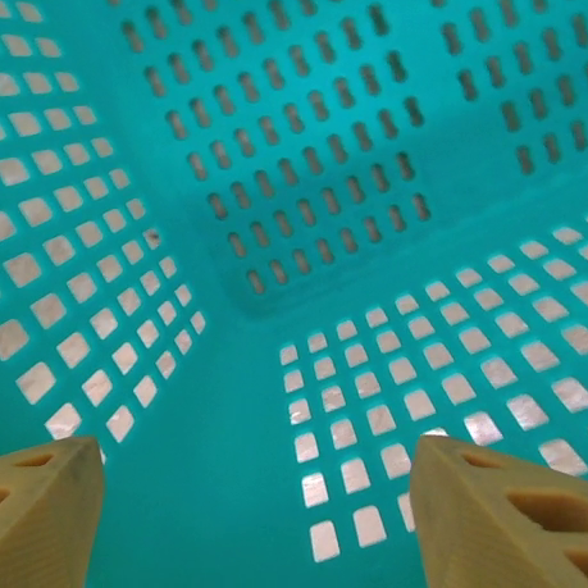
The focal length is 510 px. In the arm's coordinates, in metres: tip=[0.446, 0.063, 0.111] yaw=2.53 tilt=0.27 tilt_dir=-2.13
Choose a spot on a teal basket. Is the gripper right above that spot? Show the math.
Teal basket: at (254, 229)
Spot straight below the gripper: (263, 296)
Gap right in the picture ~ -0.003 m
Gap up in the picture ~ 0.029 m
Picture right, in the arm's axes = (cos(yaw), sin(yaw)) = (cos(2.53), sin(2.53)) = (-0.819, 0.574)
Picture up, in the arm's axes = (-sin(yaw), cos(yaw)) = (-0.574, -0.819)
Move = gap right * picture right + gap up * picture up = -0.003 * (-0.819, 0.574) + 0.029 * (-0.574, -0.819) = (-0.014, -0.025) m
Goal = tip + move = (0.446, 0.063) + (-0.014, -0.025) = (0.432, 0.038) m
Length of the move = sqrt((-0.014)**2 + (-0.025)**2) = 0.029 m
Lined up (within 0.02 m)? 0.029 >= 0.02, so no
